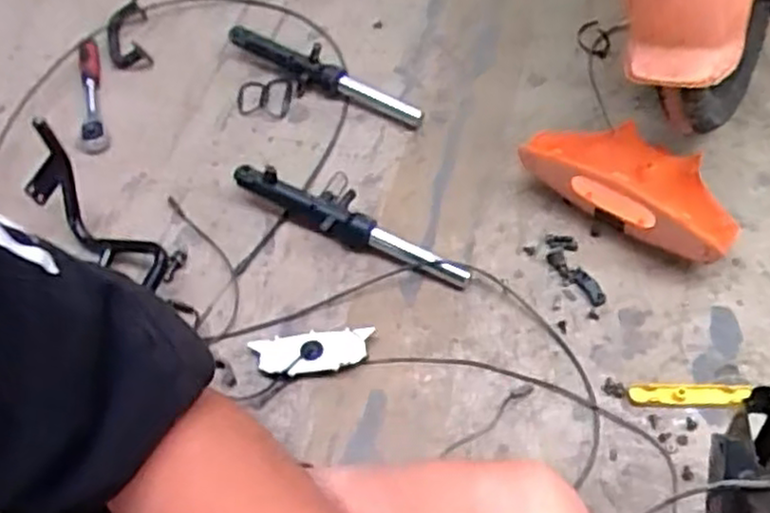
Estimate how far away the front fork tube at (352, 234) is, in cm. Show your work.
Edges: (238, 166), (470, 277)
Physical size ≈ 34.1 cm
Apparent size = √((470 - 238)² + (277 - 166)²) = 257 px
Focal length ≈ 730 px
Depth = focal length · physical size / apparent size = 730 · 34.1 / 257 = 96.9 cm
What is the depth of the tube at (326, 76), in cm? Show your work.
Edges: (236, 25), (411, 129)
Physical size ≈ 30.8 cm
Apparent size = √((411 - 236)² + (129 - 25)²) = 204 px
Depth = focal length · physical size / apparent size = 730 · 30.8 / 204 = 110.2 cm
